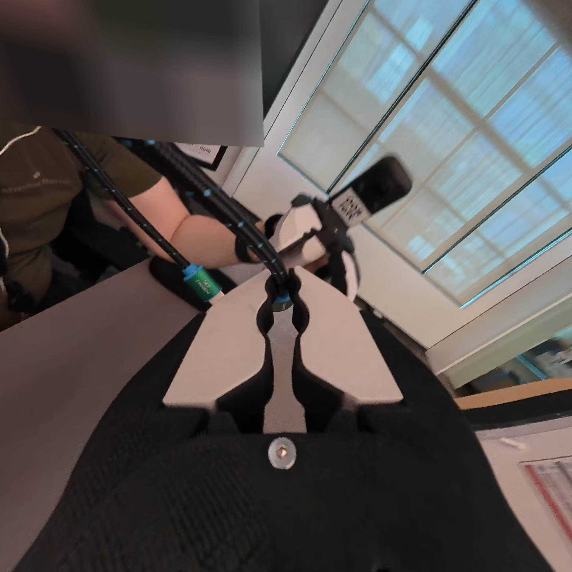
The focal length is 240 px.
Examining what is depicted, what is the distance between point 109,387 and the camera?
0.939ft

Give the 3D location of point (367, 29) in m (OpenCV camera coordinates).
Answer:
(0.728, -2.289, 2.146)

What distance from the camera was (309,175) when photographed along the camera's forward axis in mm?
2734

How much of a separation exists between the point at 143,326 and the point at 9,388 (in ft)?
0.477

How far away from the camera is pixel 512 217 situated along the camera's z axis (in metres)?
2.591

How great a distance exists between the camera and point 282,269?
0.368 feet

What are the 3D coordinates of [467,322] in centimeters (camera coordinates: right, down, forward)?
(235.5, 47.7, 311.2)

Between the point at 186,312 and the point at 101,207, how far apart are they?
1.333 metres

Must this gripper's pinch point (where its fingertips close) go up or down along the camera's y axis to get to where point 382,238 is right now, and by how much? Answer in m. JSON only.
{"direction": "up", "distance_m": 0.573}

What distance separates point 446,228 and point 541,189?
88.3 cm

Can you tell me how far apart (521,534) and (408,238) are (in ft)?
10.556

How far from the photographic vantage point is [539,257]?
2.642m

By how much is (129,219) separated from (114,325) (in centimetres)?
18.7

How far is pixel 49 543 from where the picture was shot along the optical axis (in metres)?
0.042

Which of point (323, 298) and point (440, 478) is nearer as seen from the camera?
point (440, 478)

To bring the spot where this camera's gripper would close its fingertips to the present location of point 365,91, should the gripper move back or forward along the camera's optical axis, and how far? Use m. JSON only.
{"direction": "forward", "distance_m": 2.191}

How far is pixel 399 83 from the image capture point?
2270 millimetres

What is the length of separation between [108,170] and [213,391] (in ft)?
1.328

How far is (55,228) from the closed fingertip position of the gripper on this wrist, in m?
0.418

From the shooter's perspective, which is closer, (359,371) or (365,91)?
(359,371)

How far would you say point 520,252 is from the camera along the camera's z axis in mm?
2721

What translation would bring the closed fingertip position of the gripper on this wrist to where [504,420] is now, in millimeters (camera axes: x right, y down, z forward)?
(338, 215, 224)

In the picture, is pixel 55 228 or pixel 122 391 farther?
pixel 55 228

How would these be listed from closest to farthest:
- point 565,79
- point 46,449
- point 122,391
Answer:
1. point 122,391
2. point 46,449
3. point 565,79

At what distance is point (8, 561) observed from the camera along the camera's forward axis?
176 millimetres

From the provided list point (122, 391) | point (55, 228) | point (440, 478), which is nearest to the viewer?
point (440, 478)

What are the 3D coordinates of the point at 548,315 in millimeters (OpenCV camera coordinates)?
(2889, 319, 2637)
